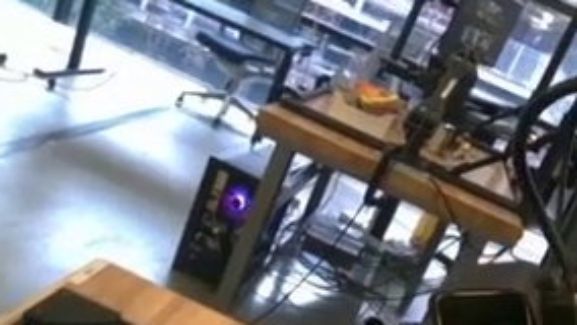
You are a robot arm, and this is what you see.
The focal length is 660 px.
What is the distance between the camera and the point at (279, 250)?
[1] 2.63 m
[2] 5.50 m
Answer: 1
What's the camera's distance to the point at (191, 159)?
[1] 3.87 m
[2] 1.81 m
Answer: 1
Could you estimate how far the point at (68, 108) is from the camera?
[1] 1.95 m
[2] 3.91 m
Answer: 2
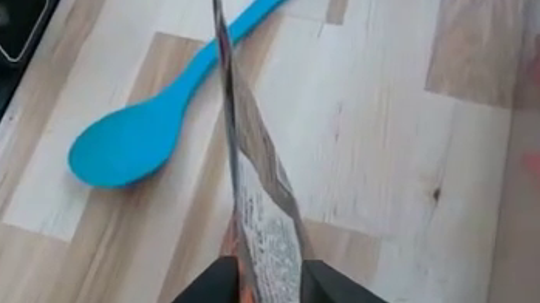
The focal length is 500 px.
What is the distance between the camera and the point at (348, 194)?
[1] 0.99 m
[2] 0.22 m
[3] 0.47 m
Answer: 2
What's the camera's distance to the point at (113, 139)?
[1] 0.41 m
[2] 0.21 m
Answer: 2
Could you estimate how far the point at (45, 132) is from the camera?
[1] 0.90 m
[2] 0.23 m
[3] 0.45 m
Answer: 2
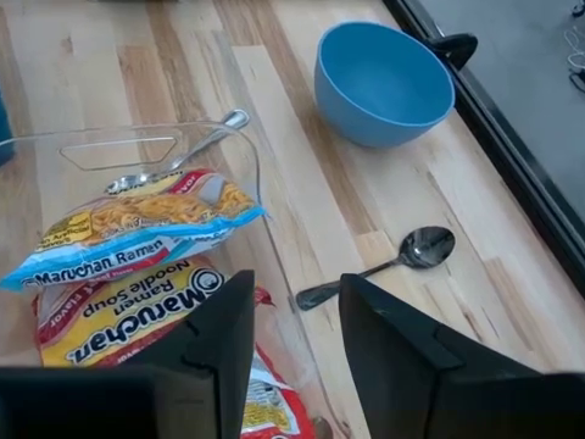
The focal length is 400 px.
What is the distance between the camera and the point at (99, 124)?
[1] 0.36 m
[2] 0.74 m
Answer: 1
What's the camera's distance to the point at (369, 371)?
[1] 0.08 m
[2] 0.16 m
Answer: 1
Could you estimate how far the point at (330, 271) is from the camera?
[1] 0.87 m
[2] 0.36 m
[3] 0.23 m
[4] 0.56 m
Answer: 2
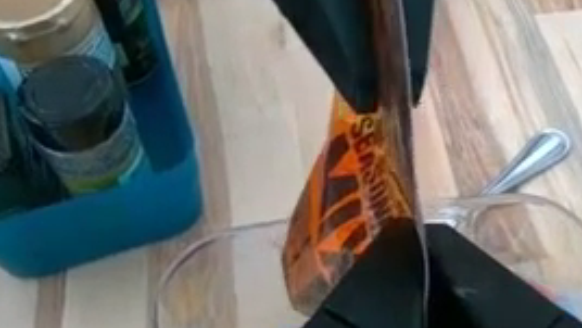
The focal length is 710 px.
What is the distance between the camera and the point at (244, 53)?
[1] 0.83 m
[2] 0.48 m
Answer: 2
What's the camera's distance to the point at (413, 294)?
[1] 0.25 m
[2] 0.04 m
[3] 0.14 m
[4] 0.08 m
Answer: 4
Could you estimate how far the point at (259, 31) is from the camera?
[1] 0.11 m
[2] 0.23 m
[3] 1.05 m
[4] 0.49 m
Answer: 4
